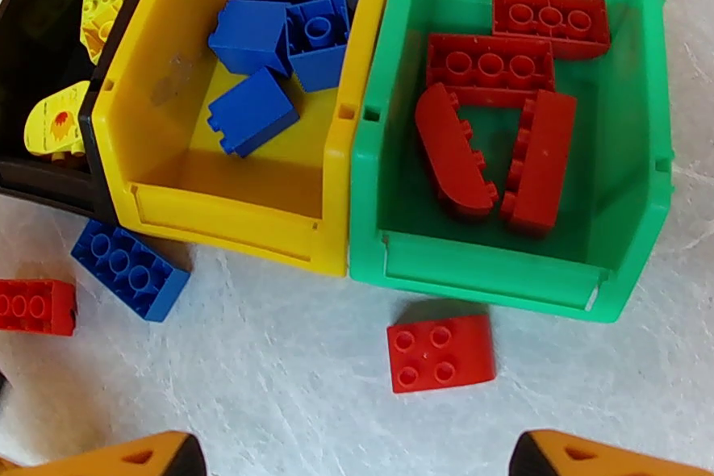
When the black bin @ (32, 55) is dragged toward the photo's centre, which side of it leads, right or left?
A. right
B. left
A. right
Suppose the black bin @ (32, 55) gets nudged to the left in the picture; would it end up more centred?
A. no
B. yes
A. no
